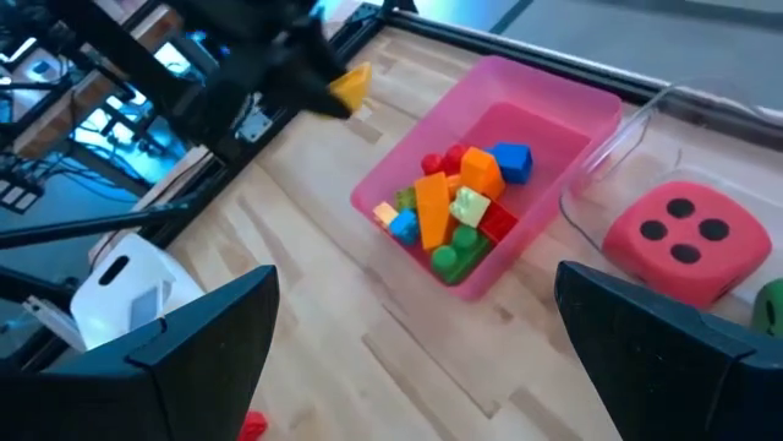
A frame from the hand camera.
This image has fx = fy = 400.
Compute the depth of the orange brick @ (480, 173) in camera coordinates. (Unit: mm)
I'd say 417 millimeters.

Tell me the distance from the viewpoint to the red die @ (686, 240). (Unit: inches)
Roughly 11.3 inches from the viewpoint.

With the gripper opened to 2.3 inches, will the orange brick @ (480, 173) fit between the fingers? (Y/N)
Y.

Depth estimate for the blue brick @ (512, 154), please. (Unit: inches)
Estimated at 17.4 inches.

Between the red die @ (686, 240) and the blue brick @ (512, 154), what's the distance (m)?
Close to 0.195 meters.

